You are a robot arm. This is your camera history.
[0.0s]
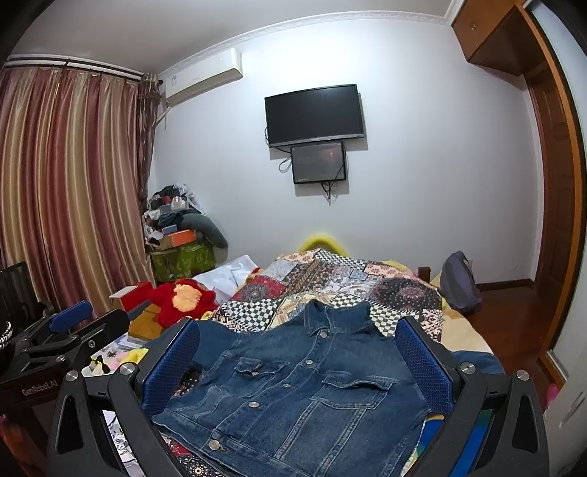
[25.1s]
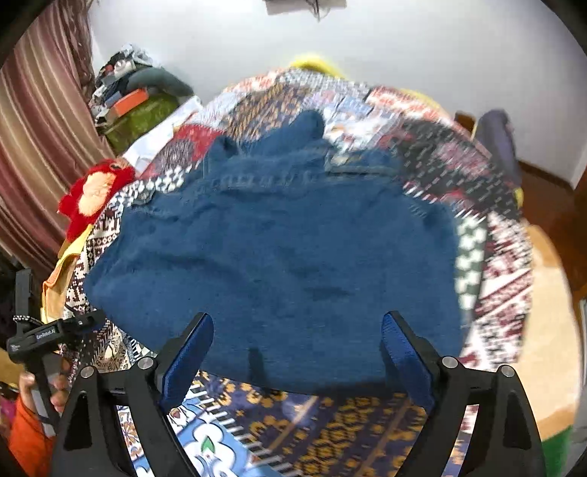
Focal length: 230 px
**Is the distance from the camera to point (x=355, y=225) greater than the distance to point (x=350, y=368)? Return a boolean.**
true

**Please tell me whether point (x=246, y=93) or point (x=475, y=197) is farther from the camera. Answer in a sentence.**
I think point (x=246, y=93).

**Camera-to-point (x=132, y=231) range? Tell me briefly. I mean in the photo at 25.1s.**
About 1.0 ft from the camera.

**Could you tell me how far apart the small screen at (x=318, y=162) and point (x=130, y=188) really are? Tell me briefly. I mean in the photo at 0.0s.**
Best guess: 5.6 ft.

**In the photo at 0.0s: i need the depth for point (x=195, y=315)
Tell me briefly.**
About 2.7 ft from the camera.

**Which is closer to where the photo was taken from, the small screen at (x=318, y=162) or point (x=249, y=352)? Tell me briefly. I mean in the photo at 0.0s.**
Closer: point (x=249, y=352)

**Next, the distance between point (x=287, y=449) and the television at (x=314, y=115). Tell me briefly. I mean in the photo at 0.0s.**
Around 6.1 ft.

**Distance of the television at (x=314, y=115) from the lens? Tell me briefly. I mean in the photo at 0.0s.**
Depth: 5.3 ft.

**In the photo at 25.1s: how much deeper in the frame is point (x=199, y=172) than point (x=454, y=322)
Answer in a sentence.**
Point (x=199, y=172) is farther by 0.5 ft.

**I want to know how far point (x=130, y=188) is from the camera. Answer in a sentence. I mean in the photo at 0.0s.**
It's about 5.7 ft away.

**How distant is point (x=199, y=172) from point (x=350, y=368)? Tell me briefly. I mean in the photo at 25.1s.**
1.0 ft or so.

